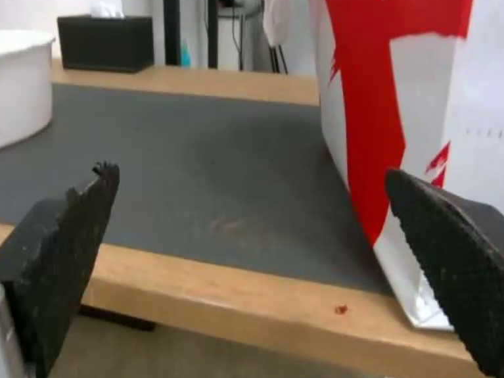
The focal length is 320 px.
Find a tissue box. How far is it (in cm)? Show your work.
Location: (102, 44)
Edge pixels: (60, 42), (153, 45)
Size in pixels = √((153 − 60)² + (45 − 42)²) = 93 px
True size ≈ 22.8 cm
Depth = focal length × true size / size in pixels = 320 × 22.8 / 93 = 78.5 cm
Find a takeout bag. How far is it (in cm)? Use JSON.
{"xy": [426, 25], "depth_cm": 18.0}
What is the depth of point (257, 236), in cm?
28.9
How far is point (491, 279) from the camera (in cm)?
7.8
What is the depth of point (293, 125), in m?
0.50
